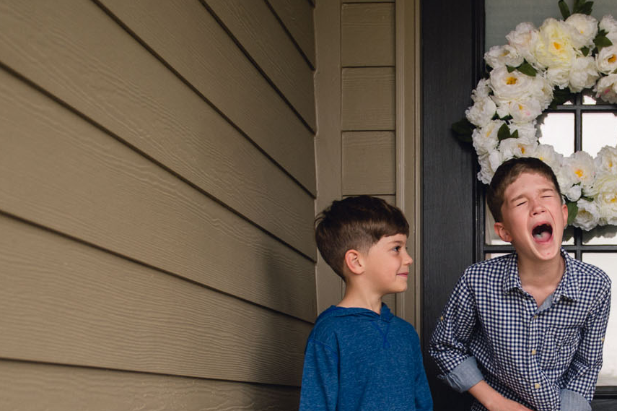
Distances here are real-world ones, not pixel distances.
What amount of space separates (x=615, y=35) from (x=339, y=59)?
32.8 inches

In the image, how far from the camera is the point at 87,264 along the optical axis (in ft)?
5.27

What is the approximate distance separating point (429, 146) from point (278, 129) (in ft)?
1.89

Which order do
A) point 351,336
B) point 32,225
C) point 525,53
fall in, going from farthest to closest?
point 525,53, point 351,336, point 32,225

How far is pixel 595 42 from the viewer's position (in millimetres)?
2909

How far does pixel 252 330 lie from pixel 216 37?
0.67 m

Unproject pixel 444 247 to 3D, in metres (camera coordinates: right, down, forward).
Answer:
(0.41, 0.12, 2.97)

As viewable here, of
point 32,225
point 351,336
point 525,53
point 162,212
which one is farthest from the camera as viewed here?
point 525,53

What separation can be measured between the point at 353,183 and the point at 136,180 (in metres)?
1.28

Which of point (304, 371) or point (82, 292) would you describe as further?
point (304, 371)

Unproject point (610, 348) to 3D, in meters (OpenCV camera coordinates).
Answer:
(0.91, 0.43, 2.87)

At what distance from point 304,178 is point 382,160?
260 mm

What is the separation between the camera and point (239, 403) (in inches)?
89.2

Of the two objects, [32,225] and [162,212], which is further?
[162,212]

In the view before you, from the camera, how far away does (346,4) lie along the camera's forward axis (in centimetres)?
308

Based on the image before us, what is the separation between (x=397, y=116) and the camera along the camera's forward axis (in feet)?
9.81

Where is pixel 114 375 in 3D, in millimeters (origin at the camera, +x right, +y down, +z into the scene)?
(-315, 282, 1671)

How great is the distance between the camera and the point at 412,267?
2.92 m

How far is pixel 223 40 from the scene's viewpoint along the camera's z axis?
2.27 m

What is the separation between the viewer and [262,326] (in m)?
2.45

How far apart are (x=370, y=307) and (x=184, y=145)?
61cm

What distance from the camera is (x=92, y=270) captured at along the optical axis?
162 cm

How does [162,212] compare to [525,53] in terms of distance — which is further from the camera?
[525,53]
